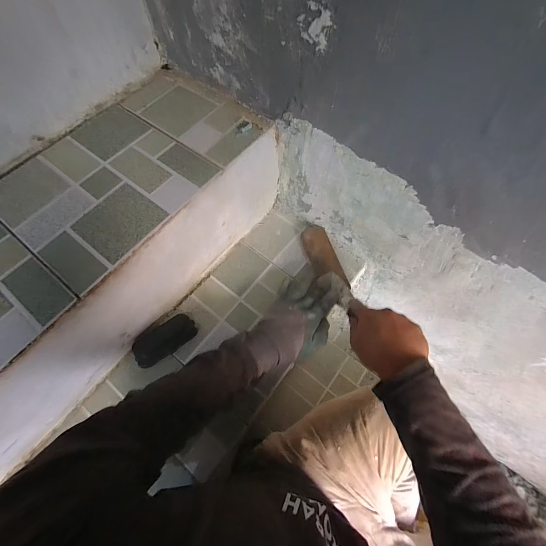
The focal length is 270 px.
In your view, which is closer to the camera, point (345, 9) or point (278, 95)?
point (345, 9)

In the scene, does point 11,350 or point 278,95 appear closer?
point 11,350

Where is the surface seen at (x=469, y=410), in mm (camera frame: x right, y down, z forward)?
(550, 383, 743)

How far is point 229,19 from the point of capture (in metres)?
0.342

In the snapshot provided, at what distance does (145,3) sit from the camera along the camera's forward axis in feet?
1.353

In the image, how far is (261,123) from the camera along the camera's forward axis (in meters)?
0.426

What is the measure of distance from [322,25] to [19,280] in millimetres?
448

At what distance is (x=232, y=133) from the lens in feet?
1.368

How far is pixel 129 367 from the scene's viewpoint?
46.5cm

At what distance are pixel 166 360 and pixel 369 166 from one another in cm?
45.2

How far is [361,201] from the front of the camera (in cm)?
42.7

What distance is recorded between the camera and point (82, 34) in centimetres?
39.2

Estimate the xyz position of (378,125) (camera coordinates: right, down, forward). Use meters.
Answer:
(0.127, -0.179, 0.322)

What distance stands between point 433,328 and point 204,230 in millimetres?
502

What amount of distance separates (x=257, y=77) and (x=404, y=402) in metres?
0.472

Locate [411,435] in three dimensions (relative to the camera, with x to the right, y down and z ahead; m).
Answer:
(0.156, 0.183, 0.299)

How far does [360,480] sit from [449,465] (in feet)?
0.788

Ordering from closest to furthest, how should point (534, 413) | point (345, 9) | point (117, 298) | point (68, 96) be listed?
point (345, 9) < point (117, 298) < point (68, 96) < point (534, 413)

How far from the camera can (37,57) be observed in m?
0.367

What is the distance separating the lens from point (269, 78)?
0.369m

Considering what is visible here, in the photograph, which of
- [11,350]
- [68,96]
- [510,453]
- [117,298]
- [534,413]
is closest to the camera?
[11,350]

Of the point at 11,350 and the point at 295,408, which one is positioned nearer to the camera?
the point at 11,350

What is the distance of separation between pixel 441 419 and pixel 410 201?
0.268m
